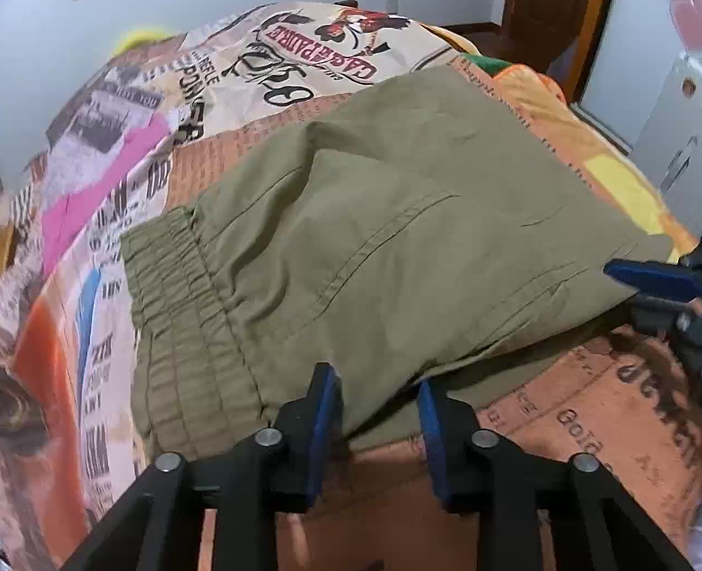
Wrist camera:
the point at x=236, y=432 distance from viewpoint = 0.11m
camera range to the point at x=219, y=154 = 0.34m
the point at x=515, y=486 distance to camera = 0.06m
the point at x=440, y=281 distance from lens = 0.12m
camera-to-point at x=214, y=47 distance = 0.50m
